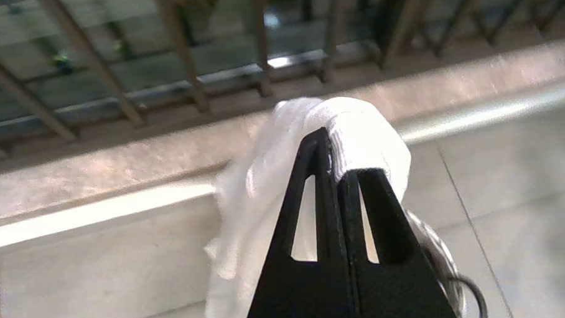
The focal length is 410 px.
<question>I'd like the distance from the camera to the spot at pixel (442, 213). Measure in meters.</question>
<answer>1.014 m</answer>
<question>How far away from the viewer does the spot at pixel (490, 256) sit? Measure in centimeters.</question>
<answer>98.8 cm</answer>
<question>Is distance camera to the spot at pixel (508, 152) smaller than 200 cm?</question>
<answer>yes</answer>
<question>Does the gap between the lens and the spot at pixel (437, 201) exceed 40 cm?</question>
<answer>yes</answer>
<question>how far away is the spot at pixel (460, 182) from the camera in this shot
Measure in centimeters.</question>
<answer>103.4 cm</answer>
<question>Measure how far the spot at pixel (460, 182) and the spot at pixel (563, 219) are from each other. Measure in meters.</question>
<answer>0.282 m</answer>
